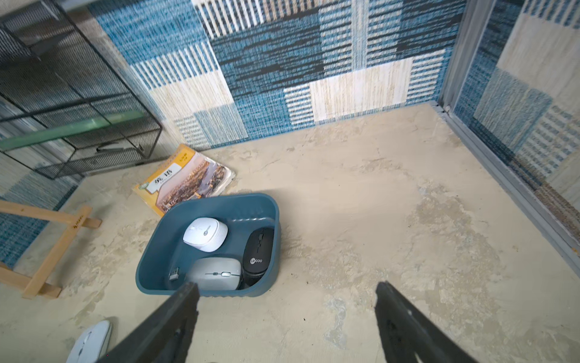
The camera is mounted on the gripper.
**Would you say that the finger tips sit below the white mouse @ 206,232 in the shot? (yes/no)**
Yes.

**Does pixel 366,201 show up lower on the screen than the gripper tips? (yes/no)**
No.

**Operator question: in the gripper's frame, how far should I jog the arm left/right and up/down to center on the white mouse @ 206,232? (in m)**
0.161 metres to the left; 0.179 metres down.

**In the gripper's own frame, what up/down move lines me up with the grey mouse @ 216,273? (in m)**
0.202 metres down.

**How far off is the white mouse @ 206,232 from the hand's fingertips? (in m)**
0.349 metres.

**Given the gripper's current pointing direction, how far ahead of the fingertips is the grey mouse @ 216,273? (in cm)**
18.3 centimetres.

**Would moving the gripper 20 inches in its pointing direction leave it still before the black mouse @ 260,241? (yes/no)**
No.

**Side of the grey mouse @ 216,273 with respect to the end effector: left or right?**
Left.

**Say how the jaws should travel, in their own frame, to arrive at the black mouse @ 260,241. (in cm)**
4.9 centimetres to the left; 17.0 centimetres down; 22.1 centimetres forward.

